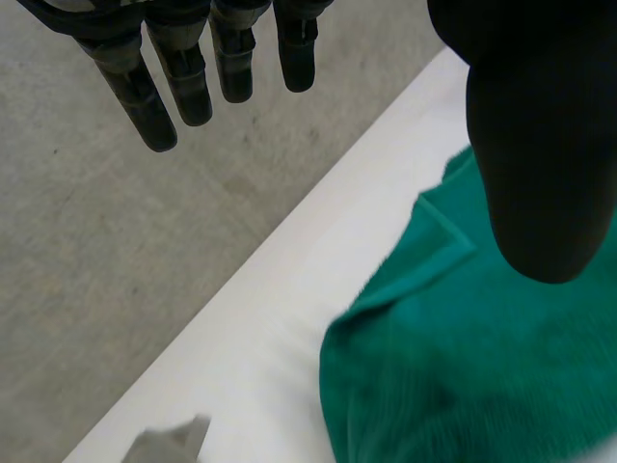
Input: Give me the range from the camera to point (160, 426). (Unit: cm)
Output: 42.7 cm
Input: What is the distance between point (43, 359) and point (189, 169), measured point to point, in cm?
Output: 34.5 cm
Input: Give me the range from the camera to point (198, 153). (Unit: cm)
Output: 62.5 cm
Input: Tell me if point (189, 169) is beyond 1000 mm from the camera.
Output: nope
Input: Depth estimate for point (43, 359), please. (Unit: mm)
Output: 524 mm
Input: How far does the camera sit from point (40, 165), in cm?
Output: 51.6 cm
